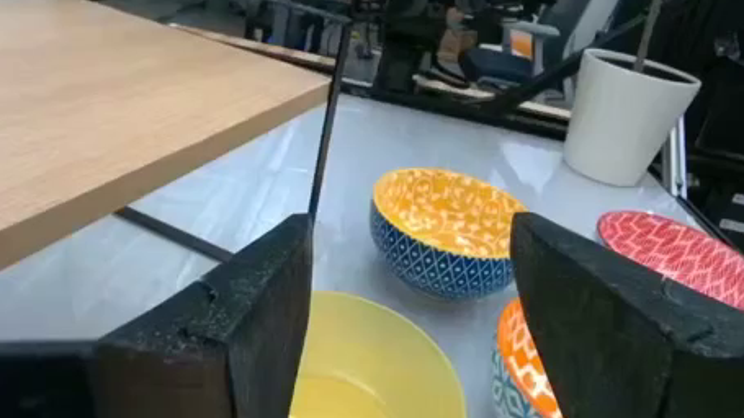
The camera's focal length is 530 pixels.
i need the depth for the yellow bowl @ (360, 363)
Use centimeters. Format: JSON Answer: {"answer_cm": 29.2}
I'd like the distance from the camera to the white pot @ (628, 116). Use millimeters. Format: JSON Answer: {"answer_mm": 630}
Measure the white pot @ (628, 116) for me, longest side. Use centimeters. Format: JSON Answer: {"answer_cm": 16.7}
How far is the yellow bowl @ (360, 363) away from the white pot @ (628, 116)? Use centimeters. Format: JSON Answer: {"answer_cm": 48.9}
